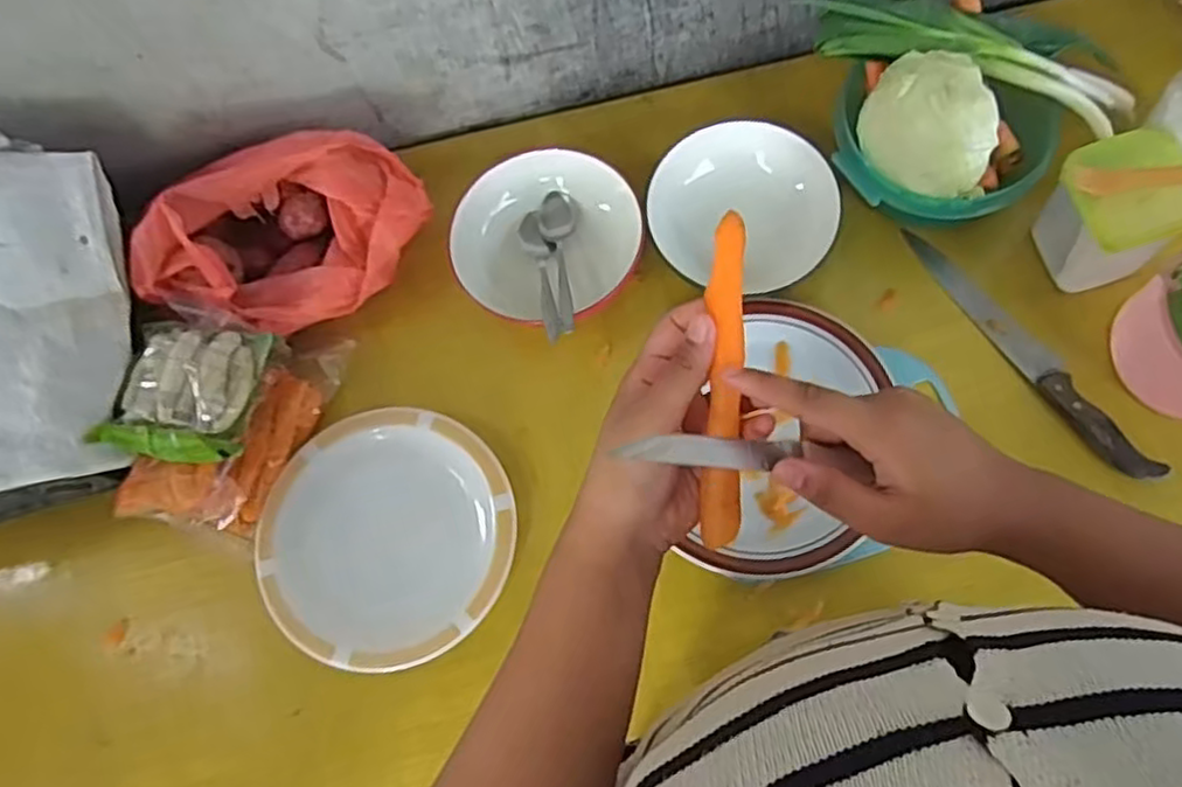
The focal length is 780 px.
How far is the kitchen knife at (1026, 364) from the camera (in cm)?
69.3
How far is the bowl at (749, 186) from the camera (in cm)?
71.2
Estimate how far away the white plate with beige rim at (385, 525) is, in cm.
66.4
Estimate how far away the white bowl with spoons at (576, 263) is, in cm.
71.5
